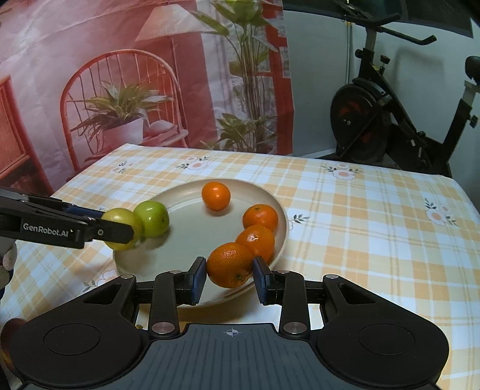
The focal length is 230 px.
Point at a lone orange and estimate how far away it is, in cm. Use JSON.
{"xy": [216, 196], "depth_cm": 27.5}
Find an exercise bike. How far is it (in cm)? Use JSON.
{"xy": [390, 114], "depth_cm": 82.6}
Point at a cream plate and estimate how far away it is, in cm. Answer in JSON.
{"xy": [186, 207], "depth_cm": 30.3}
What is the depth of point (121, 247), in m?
0.20
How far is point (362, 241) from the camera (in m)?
0.22
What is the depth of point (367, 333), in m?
0.05
